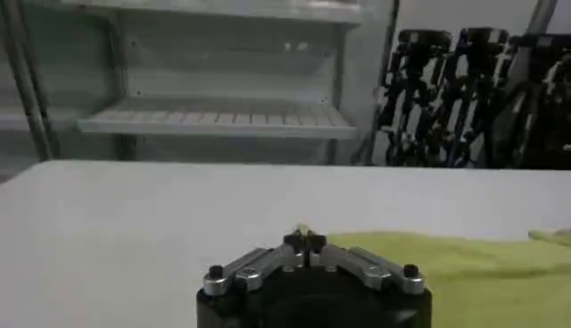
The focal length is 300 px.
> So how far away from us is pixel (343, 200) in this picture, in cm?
44.2 cm
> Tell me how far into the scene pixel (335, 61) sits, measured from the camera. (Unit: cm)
125.8 cm
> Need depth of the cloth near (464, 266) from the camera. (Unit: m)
0.312 m
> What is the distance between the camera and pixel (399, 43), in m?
1.210 m
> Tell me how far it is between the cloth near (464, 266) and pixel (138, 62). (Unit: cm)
130.4 cm
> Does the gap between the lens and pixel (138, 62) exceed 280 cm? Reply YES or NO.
NO
